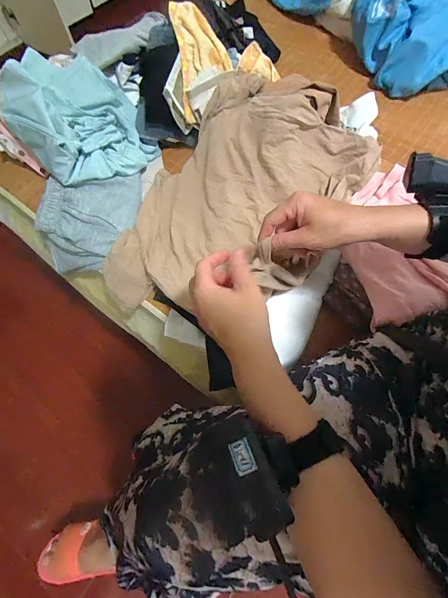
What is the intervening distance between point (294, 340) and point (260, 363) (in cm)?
24.3

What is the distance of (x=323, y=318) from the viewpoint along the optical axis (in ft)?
1.672

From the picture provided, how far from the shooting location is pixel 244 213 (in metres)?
0.540

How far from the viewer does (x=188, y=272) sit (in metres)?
0.505

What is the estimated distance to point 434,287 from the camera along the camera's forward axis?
0.409 metres

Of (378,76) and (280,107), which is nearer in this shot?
(280,107)

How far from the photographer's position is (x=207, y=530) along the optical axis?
0.768 feet

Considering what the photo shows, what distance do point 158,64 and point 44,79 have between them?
0.754ft

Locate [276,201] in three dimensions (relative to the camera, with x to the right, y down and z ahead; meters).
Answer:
(0.098, -0.185, 0.542)

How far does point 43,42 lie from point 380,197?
6.319ft

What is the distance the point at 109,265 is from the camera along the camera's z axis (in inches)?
20.59

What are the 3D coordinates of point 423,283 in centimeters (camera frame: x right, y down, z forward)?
(28.1, -2.3, 41.5)

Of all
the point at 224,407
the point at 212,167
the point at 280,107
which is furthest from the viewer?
the point at 212,167

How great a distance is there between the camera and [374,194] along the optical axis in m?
0.497

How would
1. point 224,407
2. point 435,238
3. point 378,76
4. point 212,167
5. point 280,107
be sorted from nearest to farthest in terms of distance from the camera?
point 435,238 < point 224,407 < point 280,107 < point 212,167 < point 378,76

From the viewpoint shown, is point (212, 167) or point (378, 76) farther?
point (378, 76)

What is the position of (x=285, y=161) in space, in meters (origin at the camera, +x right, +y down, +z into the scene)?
(0.113, -0.255, 0.529)

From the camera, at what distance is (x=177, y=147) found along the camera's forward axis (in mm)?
678

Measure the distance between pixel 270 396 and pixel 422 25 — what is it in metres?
0.870

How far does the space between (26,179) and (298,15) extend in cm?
94.2

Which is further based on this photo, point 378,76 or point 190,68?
point 378,76

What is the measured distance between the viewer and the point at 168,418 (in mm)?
397

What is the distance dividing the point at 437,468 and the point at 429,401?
2.32 inches
